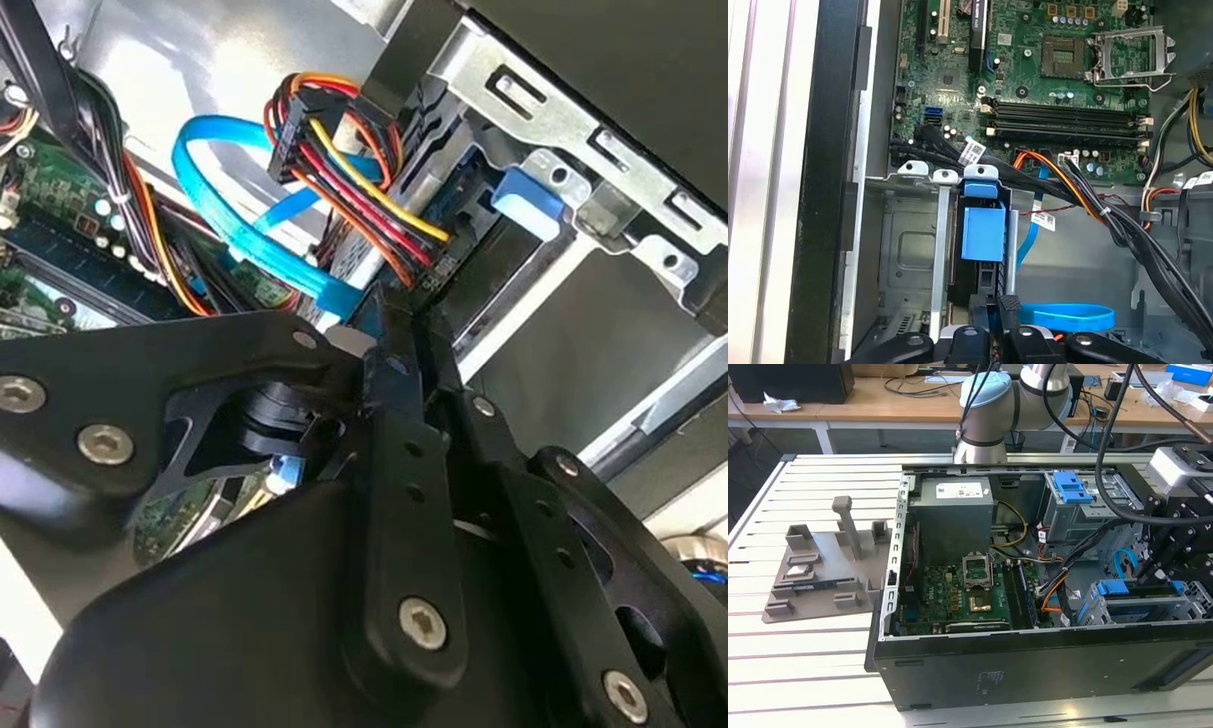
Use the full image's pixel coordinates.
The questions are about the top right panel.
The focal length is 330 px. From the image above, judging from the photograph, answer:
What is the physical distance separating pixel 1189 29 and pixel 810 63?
35.3 centimetres

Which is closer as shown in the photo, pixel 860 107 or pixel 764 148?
pixel 860 107

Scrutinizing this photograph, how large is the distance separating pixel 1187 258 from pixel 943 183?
20.5cm

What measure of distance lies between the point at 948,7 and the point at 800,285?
0.271 metres

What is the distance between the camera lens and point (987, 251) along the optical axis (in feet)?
0.547

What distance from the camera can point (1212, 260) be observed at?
8.99 inches

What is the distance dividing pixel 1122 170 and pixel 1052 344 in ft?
0.809

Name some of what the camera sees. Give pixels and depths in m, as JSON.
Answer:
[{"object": "drive cage", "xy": [914, 253], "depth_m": 0.318}]

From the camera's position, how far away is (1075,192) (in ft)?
0.852

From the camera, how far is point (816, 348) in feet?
0.473

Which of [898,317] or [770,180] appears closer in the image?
[898,317]

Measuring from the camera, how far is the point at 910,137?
12.12 inches

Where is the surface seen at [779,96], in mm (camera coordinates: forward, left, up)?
(329, 191, 85)

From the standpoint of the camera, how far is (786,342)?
0.144 meters

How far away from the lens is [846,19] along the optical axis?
0.507ft

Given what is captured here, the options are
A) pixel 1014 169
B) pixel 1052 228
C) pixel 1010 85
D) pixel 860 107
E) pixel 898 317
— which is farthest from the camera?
pixel 1010 85

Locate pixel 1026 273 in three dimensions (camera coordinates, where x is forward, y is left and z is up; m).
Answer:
(0.324, -0.054, -0.089)

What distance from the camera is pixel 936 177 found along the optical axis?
0.166 m
